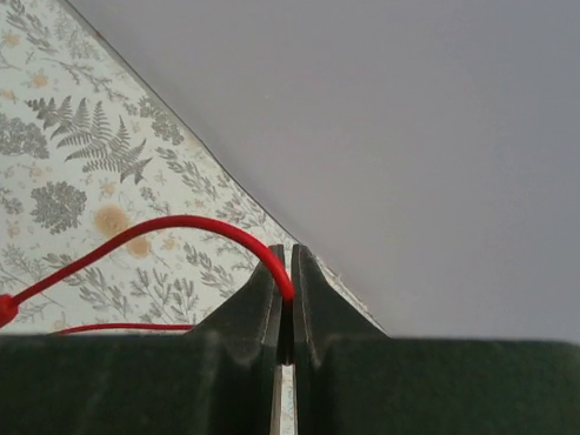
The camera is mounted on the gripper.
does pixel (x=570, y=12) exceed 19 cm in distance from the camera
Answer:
Yes
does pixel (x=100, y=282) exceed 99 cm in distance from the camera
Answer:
No
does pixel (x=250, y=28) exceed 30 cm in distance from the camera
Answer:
Yes
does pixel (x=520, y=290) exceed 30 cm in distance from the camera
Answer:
Yes
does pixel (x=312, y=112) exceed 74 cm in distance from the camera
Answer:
No
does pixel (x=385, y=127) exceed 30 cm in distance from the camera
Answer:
Yes
